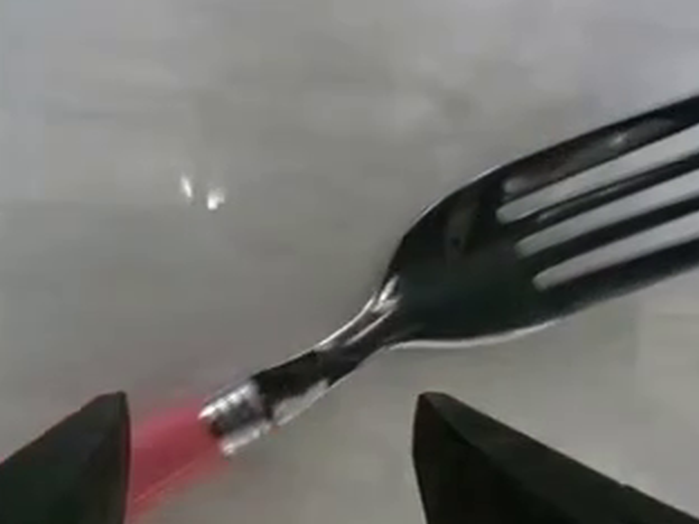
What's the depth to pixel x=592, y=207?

135 mm

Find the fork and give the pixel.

x=471, y=278

